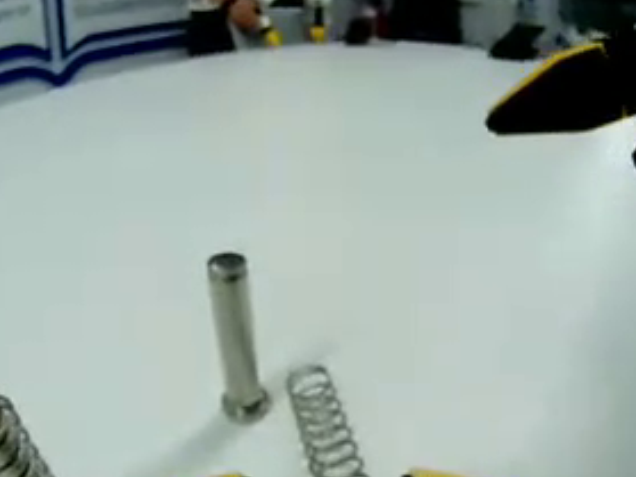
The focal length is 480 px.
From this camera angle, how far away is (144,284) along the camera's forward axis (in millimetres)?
229

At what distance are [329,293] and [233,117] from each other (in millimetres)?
371

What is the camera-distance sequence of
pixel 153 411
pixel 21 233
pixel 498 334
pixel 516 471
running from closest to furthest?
pixel 516 471 < pixel 153 411 < pixel 498 334 < pixel 21 233

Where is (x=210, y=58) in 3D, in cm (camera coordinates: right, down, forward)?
(-26.9, -45.5, 114.3)

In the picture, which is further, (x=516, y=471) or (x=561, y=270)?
(x=561, y=270)

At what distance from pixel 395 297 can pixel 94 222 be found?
0.660ft

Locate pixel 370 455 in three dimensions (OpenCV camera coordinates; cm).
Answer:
(1.7, 6.8, 14.1)

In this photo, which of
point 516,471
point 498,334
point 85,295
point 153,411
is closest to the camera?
point 516,471

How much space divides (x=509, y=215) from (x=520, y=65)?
1.03m

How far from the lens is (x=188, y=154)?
41.9 cm

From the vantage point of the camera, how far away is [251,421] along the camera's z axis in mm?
154

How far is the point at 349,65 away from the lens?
964mm

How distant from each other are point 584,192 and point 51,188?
1.409ft

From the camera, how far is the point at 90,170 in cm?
39.2

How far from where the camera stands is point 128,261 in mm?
250

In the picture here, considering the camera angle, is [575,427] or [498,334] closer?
[575,427]

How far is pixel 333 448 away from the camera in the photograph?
5.29 inches

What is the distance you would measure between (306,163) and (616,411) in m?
0.30

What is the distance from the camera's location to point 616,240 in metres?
0.27

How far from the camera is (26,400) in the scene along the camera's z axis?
15.5 centimetres

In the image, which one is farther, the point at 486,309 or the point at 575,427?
the point at 486,309

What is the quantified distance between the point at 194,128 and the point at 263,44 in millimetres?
956

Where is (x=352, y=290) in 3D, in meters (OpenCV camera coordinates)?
(0.016, 0.024, 0.223)
